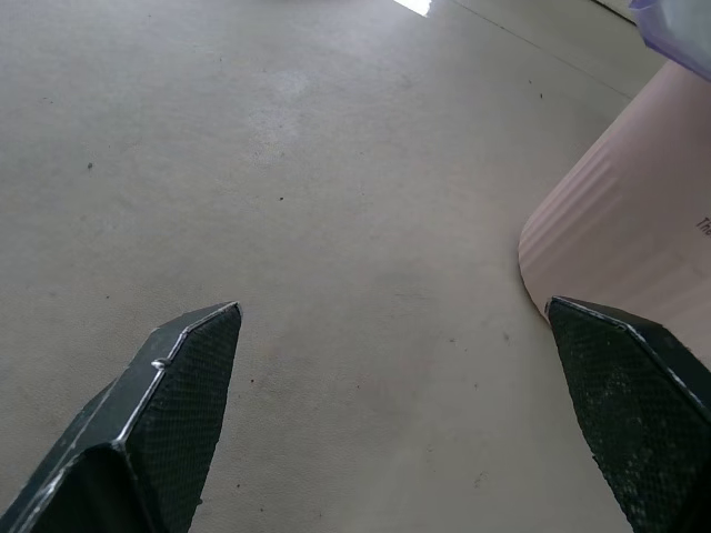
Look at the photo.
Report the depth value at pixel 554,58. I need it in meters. 0.265 m
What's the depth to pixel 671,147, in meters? 0.114 m
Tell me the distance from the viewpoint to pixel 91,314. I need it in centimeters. 12.0 cm
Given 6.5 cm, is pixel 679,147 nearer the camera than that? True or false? false
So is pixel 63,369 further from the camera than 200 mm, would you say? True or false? false
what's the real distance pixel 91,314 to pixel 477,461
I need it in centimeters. 11.6 cm
